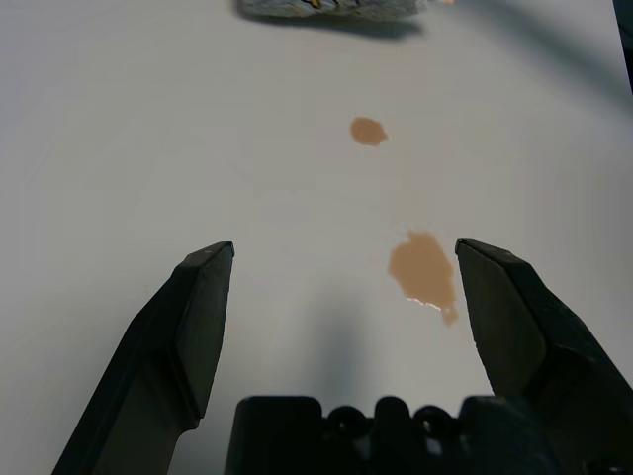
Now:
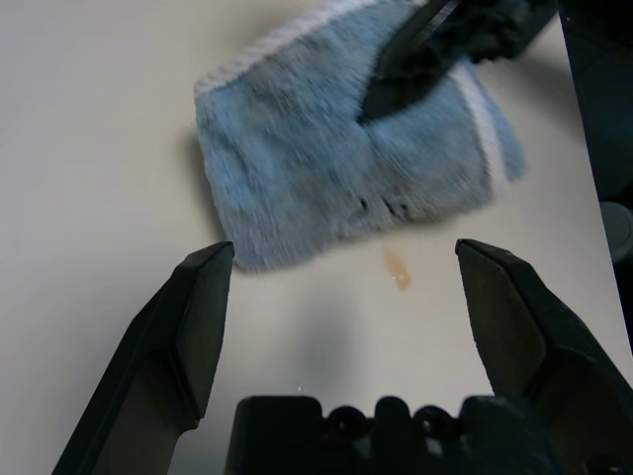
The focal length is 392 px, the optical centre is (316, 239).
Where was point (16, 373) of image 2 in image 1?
[85, 345]
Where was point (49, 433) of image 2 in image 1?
hidden
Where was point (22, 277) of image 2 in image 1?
[103, 258]
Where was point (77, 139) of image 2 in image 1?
[168, 145]
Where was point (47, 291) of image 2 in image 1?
[123, 275]
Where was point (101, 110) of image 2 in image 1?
[192, 123]
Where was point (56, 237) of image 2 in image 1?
[138, 227]
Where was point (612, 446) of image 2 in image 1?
on the gripper
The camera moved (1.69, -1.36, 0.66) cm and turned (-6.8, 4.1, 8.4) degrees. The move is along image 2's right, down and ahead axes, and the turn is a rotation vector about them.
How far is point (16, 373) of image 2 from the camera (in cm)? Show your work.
Match in image 1: (85, 345)
Lens distortion: small
Corrected for the turn = (85, 345) rotated by (6.8, -4.1, -8.4) degrees = (69, 335)
Parallax in x = 69 − 16 = 53 px
Pixels from centre = 69 − 316 = -247 px
Depth = (focal length × move right − pixels from centre × move ahead) / parallax = (392 × 1.69 − (-247) × 0.66) / 53 = (662.48 − (-163.02)) / 53 = 825.5 / 53 = 15.6 cm
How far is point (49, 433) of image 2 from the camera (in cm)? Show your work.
Match in image 1: hidden, so can't triangulate
Estimated depth ≈ 14.8 cm
